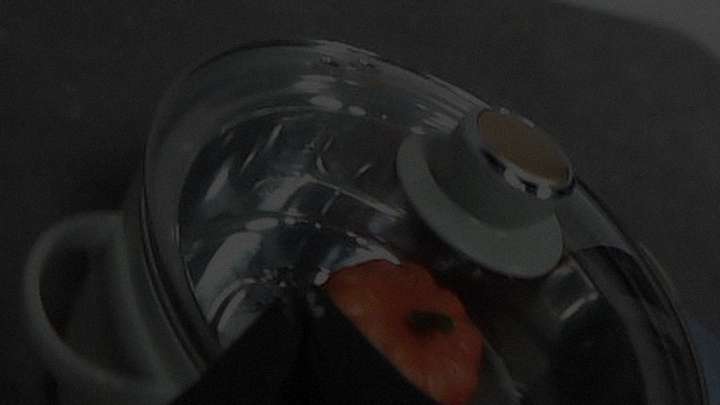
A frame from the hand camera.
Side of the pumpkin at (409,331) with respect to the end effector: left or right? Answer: right
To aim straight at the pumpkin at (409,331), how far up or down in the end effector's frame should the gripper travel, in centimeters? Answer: down 10.7 cm
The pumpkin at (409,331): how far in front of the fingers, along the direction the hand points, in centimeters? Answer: 15.7 cm
